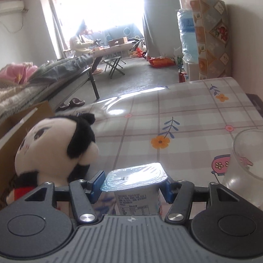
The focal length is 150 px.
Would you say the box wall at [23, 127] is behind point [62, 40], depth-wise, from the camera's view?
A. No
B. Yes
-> A
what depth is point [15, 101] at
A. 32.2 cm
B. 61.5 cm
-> B
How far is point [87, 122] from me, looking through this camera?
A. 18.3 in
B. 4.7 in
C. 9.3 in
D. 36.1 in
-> C
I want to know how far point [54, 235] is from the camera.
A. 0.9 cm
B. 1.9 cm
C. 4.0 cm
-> C
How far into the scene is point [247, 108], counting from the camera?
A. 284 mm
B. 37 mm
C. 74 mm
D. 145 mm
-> A
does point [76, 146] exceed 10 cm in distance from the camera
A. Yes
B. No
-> A
